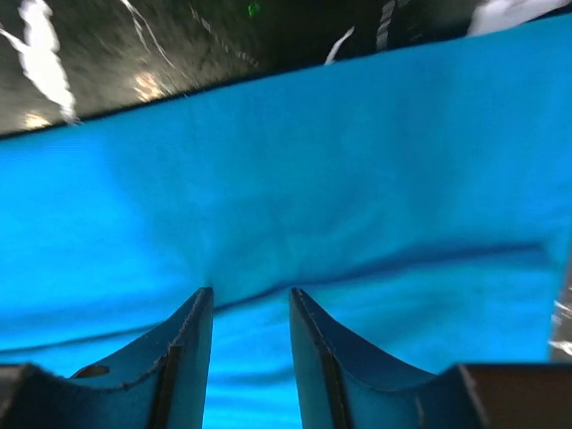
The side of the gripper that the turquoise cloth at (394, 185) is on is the right.
